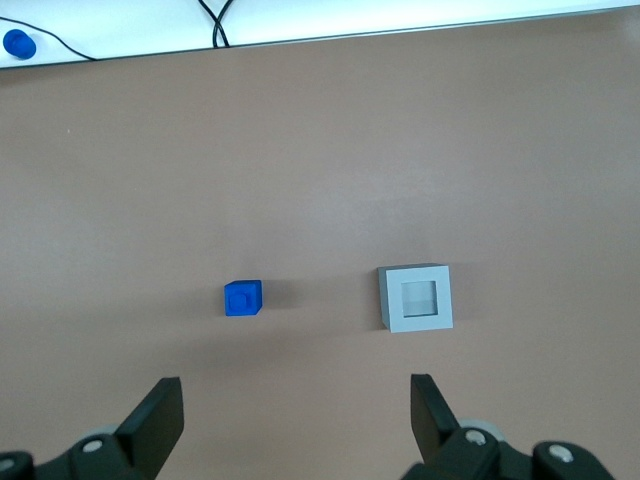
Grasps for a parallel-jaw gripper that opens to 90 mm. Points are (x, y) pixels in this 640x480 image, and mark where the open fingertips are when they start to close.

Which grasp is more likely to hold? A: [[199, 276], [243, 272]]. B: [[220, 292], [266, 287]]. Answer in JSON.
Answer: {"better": "B", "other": "misses"}

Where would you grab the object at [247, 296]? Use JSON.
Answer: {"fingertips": [[222, 298], [266, 296]]}

